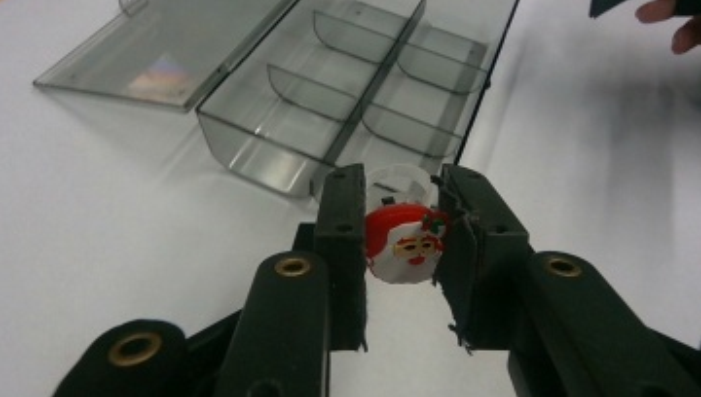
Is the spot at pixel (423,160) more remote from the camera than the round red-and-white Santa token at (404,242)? yes
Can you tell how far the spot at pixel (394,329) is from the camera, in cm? 19.7cm
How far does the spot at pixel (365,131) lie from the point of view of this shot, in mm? 251mm
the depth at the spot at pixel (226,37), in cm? 29.2cm
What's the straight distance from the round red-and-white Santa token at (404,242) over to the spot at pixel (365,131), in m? 0.169m
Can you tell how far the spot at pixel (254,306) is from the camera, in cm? 6.2cm
